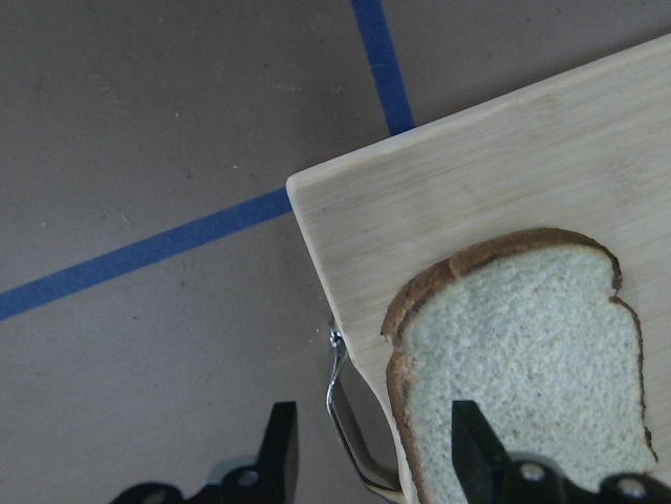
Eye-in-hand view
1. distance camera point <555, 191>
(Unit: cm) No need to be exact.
18 cm.
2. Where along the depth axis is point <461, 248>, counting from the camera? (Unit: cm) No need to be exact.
19 cm.
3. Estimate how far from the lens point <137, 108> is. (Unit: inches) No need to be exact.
7 in.
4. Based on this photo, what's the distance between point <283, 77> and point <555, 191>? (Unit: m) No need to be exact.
0.11 m.
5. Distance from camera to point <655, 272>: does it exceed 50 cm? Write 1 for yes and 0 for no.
0
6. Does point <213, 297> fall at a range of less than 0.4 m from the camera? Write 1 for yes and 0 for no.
1
